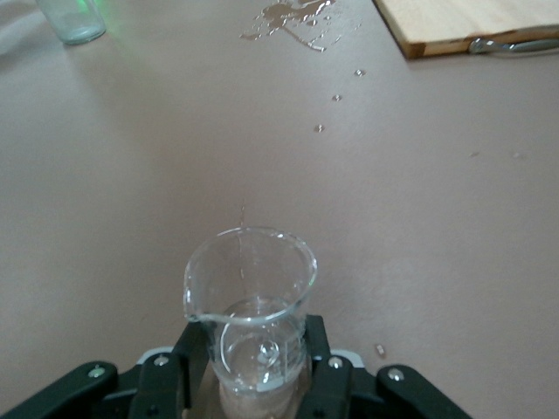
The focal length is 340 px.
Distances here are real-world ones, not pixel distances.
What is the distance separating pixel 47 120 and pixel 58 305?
0.249m

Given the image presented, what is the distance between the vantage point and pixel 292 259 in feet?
0.686

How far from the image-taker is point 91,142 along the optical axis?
32.4cm

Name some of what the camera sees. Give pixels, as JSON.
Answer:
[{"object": "glass", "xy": [253, 301]}]

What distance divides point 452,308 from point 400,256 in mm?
40

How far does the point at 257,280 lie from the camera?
0.199 meters

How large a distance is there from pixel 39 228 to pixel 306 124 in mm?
229

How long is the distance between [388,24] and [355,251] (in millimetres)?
343

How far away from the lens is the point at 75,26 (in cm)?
49.6

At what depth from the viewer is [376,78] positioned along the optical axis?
1.102 ft

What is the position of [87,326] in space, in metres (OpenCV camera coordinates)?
(-0.113, 0.068, 0.195)

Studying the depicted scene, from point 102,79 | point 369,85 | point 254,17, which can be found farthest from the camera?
point 254,17

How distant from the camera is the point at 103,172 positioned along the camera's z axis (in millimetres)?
291

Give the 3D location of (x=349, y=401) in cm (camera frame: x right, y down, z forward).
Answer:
(1.9, 5.4, 9.5)

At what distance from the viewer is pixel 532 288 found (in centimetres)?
17.7

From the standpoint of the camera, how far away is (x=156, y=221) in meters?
0.244

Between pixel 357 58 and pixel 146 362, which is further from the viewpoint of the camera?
pixel 357 58

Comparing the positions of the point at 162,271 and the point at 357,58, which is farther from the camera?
the point at 357,58
